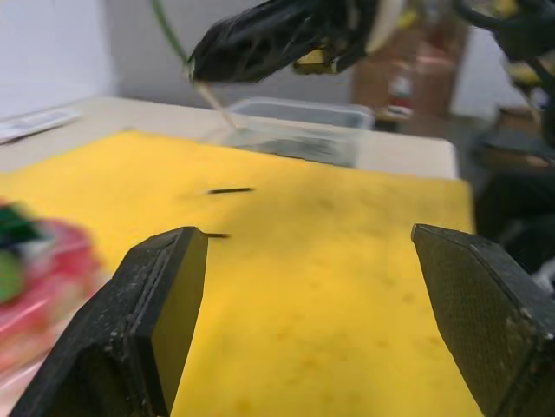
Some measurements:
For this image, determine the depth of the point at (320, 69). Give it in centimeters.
18.4cm

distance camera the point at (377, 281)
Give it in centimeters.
25.8cm

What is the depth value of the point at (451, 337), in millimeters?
80mm

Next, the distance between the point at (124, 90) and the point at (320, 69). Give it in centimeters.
82.8cm

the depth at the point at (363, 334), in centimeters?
21.7cm

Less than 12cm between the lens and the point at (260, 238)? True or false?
false

